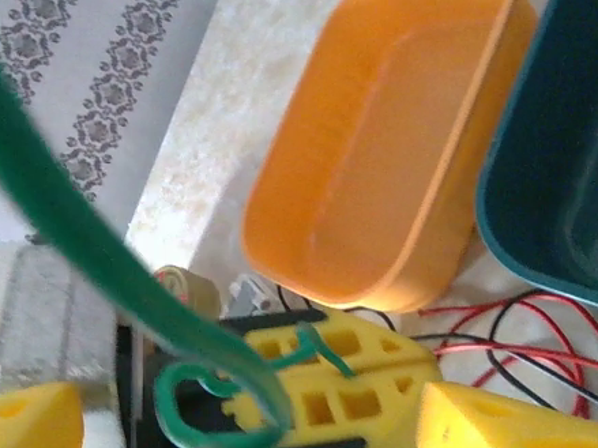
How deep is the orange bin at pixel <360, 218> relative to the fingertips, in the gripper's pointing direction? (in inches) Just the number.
11.5
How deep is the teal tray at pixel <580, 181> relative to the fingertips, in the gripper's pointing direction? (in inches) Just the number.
7.8
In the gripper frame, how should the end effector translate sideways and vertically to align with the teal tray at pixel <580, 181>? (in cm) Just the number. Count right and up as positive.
[18.2, -4.1]
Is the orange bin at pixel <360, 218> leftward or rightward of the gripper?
right
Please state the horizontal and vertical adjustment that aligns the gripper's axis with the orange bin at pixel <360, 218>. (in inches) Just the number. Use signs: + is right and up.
[3.4, -4.4]
